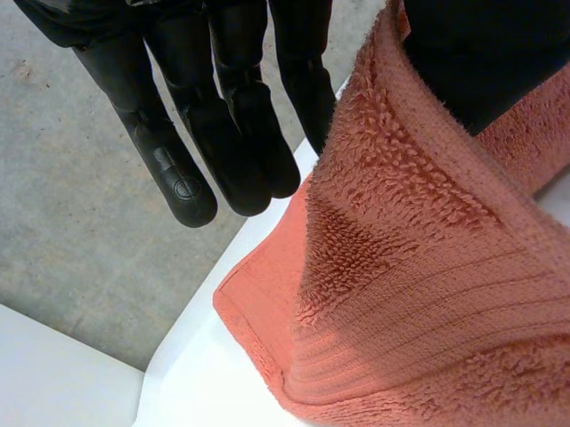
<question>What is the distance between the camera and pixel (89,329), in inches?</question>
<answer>23.3 in</answer>
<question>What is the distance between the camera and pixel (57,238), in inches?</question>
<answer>22.0 in</answer>
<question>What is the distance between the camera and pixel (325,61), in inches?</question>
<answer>25.4 in</answer>
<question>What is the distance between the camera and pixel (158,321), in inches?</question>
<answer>24.4 in</answer>
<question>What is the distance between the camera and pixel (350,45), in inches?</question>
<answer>25.7 in</answer>
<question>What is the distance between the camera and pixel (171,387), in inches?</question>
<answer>16.6 in</answer>
